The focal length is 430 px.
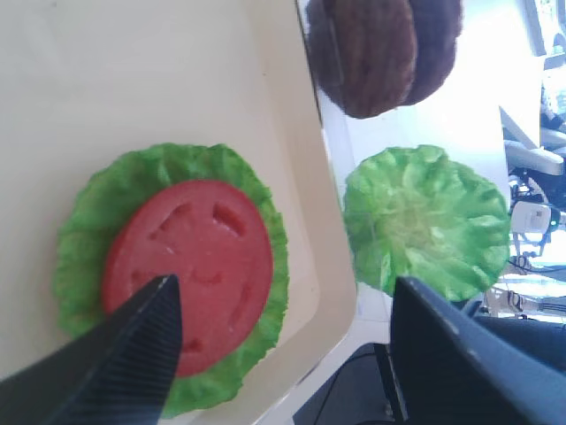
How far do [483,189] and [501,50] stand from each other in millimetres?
682

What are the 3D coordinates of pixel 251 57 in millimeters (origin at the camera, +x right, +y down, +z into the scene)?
(-19, -78, 252)

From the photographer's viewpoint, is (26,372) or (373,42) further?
(373,42)

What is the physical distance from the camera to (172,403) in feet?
0.60

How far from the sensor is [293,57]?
0.842 ft

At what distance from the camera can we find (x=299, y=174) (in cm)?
27.6

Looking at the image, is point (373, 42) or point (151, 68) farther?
point (373, 42)

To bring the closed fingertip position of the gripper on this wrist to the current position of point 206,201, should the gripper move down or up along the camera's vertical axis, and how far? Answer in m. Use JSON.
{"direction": "up", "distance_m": 0.024}

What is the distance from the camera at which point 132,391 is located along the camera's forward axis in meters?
0.09

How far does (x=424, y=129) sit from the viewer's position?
17.22 inches

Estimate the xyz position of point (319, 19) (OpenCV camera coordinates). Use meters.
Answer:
(0.022, -0.109, 0.272)

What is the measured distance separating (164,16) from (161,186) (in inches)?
3.46

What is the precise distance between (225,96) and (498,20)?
0.77 m

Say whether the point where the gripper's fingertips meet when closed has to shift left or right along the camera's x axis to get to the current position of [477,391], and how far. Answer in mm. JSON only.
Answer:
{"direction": "right", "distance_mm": 31}

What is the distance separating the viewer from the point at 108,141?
189 mm

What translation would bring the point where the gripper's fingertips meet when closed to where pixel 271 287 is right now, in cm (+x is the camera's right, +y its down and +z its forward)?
(-0.8, 2.2, 10.8)

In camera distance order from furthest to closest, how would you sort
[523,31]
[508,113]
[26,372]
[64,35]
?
1. [523,31]
2. [508,113]
3. [64,35]
4. [26,372]

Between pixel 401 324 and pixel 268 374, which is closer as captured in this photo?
pixel 401 324

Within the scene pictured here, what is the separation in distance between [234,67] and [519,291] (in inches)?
137.61

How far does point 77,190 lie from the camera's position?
0.18m

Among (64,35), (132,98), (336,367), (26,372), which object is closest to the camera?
(26,372)

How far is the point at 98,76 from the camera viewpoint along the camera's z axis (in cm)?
18.7

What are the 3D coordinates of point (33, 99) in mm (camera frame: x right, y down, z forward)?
(-96, -36, 168)

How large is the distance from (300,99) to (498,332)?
0.34m

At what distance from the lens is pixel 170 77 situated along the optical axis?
0.21 meters

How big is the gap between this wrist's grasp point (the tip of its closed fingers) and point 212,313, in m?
0.08

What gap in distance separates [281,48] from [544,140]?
1.41 metres
